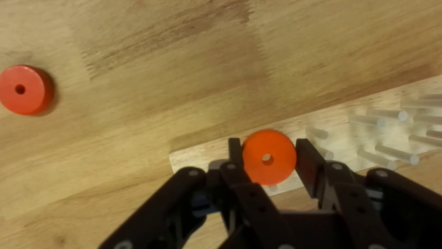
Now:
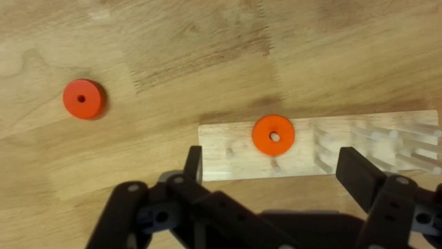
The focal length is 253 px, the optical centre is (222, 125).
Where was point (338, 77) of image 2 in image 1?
[333, 43]
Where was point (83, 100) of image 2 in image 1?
[22, 91]
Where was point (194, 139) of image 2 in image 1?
[166, 131]
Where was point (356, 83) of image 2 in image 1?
[354, 49]
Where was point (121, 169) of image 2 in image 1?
[78, 175]
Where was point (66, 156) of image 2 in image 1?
[9, 163]
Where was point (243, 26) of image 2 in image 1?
out of view
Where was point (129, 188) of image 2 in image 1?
on the gripper
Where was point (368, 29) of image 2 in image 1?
out of view
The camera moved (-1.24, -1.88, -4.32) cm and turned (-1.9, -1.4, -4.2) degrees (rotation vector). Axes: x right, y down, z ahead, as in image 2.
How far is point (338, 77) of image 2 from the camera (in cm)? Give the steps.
Match in image 1: (333, 43)
Lens distortion: small
Without the rotation = (333, 43) rotated by (1.9, 1.4, 4.2) degrees = (348, 41)
Shift in y = 41 - 77 = -36 px
Pixels from centre = 41 - 125 = -84 px
Depth = (focal length * move down - pixels from centre * move ahead) / shift = (253 * (-1.88) - (-84) * (-4.32)) / (-36) = (-475.64 - 362.88) / (-36) = -838.52 / (-36) = 23.3 cm
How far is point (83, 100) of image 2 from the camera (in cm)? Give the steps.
Match in image 1: (22, 91)
Lens distortion: small
Without the rotation = (22, 91) rotated by (1.9, 1.4, 4.2) degrees = (34, 69)
Shift in x = 34 - 83 = -49 px
Pixels from centre = 34 - 222 = -188 px
Depth = (focal length * move right - pixels from centre * move ahead) / shift = (253 * (-1.24) - (-188) * (-4.32)) / (-49) = (-313.72 - 812.16) / (-49) = -1125.88 / (-49) = 23.0 cm
